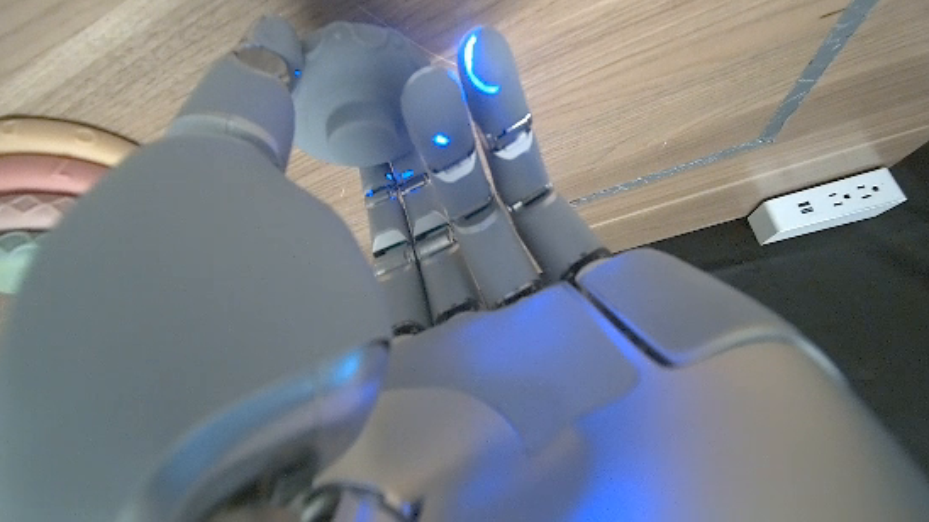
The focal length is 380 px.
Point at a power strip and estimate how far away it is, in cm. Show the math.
Position in the image: (826, 202)
Endpoints: (820, 185), (832, 227)
Size in the image = sqrt((832 - 820)^2 + (227 - 185)^2) = 44 px
Real size: about 5.4 cm
Distance = focal length * real size / size in the image = 380 * 5.4 / 44 = 46.6 cm
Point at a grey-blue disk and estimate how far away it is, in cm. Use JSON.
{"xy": [350, 90], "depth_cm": 12.8}
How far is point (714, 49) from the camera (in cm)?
24.0
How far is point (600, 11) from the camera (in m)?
0.199
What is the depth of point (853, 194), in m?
0.483
